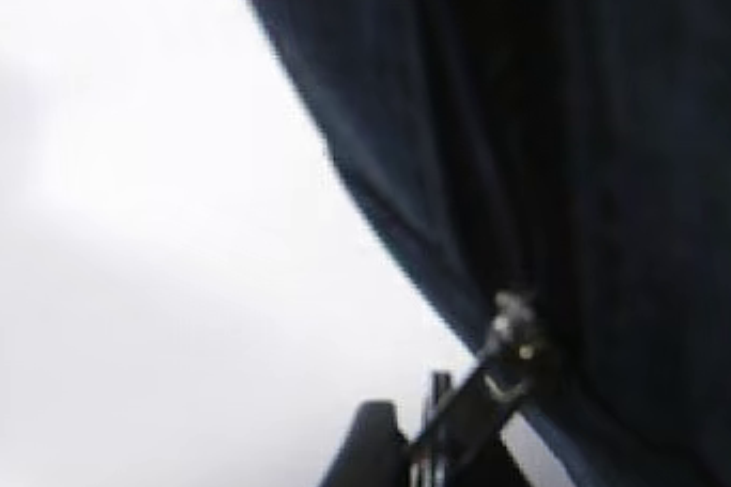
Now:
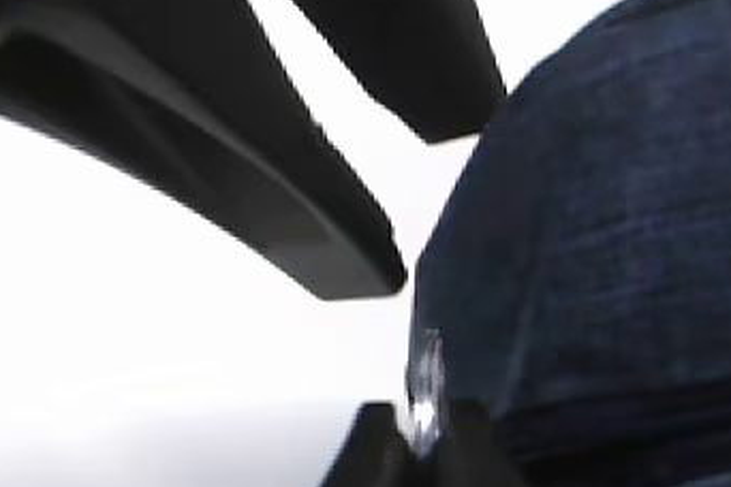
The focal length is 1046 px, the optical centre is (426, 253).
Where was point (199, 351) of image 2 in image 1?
[158, 393]
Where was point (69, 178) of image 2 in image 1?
out of view
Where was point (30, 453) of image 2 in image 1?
out of view
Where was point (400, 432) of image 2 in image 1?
on the gripper
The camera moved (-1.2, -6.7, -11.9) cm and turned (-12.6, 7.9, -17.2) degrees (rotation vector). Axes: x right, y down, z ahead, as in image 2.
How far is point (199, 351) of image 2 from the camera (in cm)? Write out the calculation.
In image 1: (158, 393)
Lens distortion: small
Without the rotation = (158, 393) rotated by (12.6, -7.9, 17.2) degrees = (2, 54)
Shift in y = 54 − 351 = -297 px
Pixels from centre = 54 − 253 = -199 px
Depth = (focal length × move down − pixels from centre × move ahead) / shift = (1046 × (-6.7) − (-199) × (-11.9)) / (-297) = (-7008.2 − 2368.1) / (-297) = -9376.3 / (-297) = 31.6 cm
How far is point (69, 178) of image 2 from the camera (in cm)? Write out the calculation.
In image 1: out of view, so can't triangulate
Depth by eye ≈ 34.3 cm
